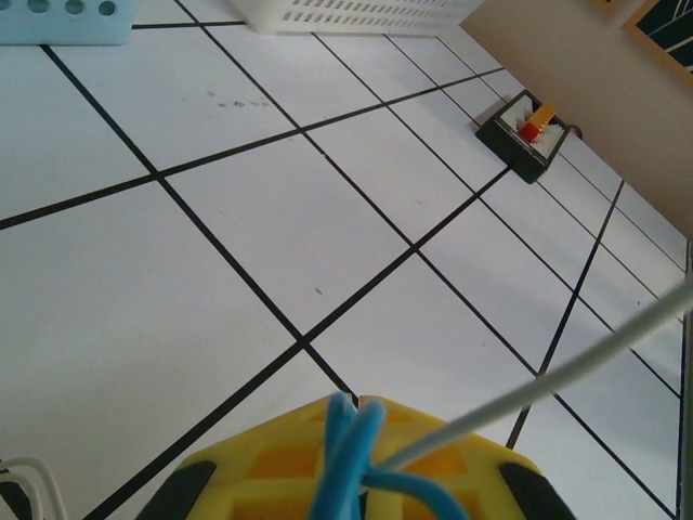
Please report the distance between the lens and the point at x=180, y=303.
A) 16.4 centimetres
B) 33.9 centimetres
C) 70.0 centimetres
A
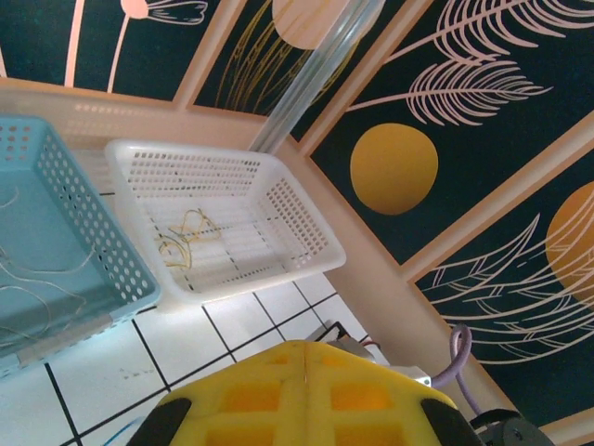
Please report the distance between the lens and the point at x=65, y=31.
A) 19.8 centimetres
B) 43.9 centimetres
C) 29.5 centimetres
B
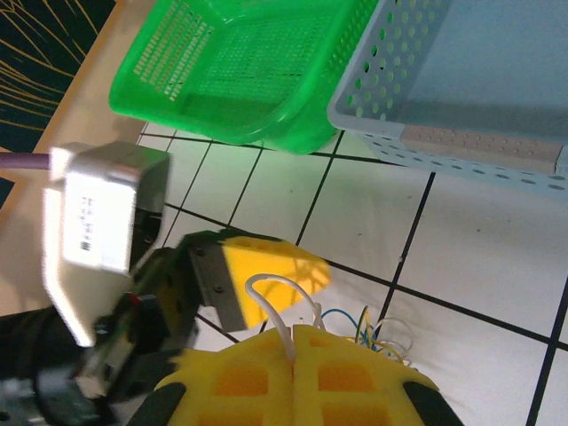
Please report the distance between the lens and the point at x=207, y=185.
A) 74.2 centimetres
B) 26.6 centimetres
C) 44.4 centimetres
C
